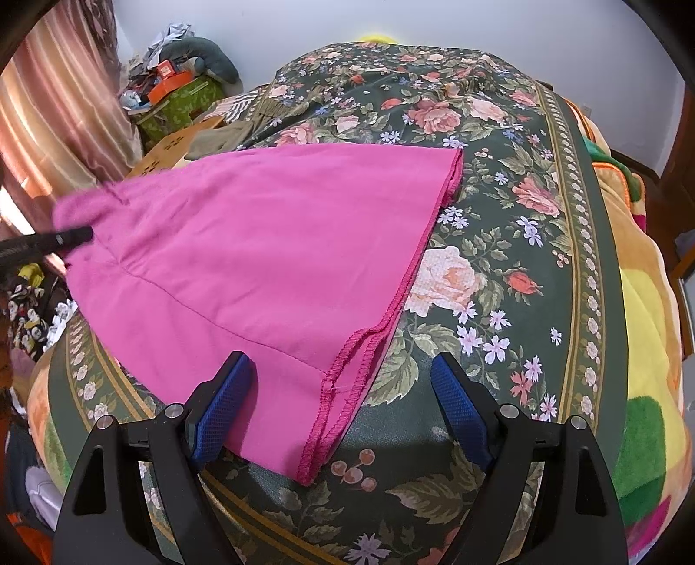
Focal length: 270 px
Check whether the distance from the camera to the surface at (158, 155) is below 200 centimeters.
Yes.

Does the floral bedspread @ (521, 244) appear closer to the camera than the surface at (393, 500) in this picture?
No.

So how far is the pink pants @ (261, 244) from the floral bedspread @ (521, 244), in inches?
6.9 inches.

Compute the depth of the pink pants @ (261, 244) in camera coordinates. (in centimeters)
16.0 centimeters.

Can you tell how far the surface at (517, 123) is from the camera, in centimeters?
23.4 centimeters.

